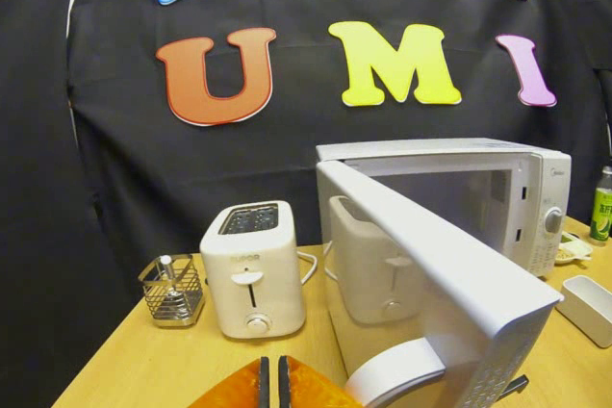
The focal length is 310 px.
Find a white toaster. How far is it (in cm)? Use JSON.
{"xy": [248, 247], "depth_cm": 33.7}
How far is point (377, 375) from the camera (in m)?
0.107
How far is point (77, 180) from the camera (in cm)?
62.5
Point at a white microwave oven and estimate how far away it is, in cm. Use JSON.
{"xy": [492, 183], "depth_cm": 40.6}
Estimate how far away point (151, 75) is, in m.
0.620
